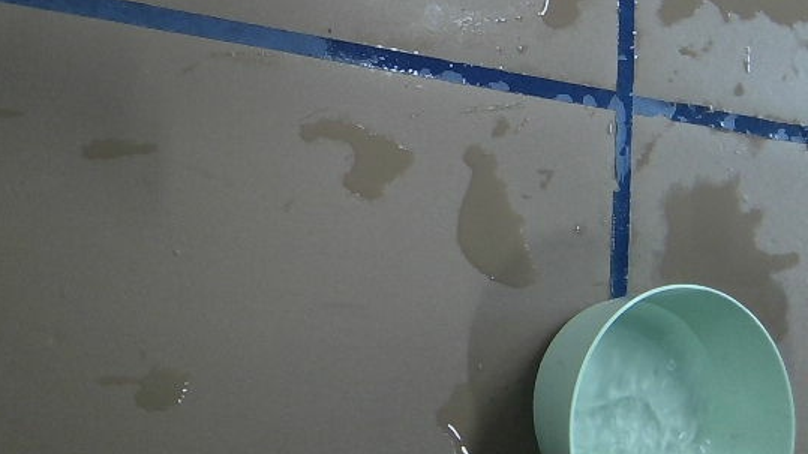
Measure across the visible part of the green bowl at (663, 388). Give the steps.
True span ≈ 11.8 cm
Edges: (534, 406), (787, 377)
Span in the image = sqrt((787 - 534)^2 + (406 - 377)^2) = 255 px
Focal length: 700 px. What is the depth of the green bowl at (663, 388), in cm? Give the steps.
Distance from the camera = focal length * true span / span in the image = 700 * 11.8 / 255 = 32.4 cm
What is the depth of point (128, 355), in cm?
27.4
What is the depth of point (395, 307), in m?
0.309
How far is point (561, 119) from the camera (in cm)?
34.4
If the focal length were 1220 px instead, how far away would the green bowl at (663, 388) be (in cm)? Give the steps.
Distance from the camera = focal length * true span / span in the image = 1220 * 11.8 / 255 = 56.5 cm
